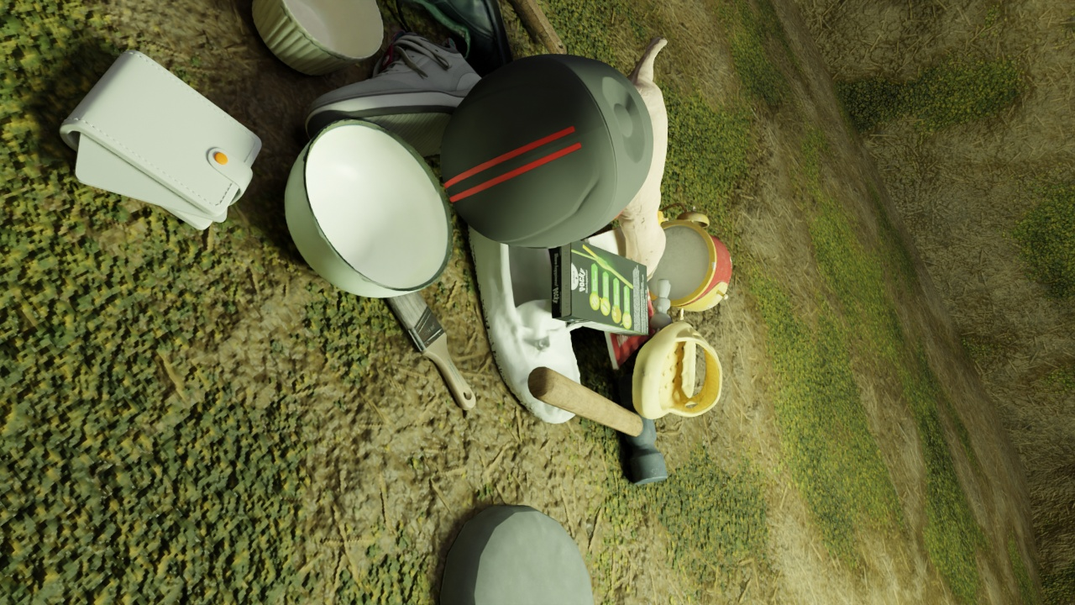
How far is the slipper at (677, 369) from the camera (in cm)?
91.6
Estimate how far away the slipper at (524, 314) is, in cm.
81.1
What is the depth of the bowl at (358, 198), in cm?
65.4
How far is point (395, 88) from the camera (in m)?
0.70
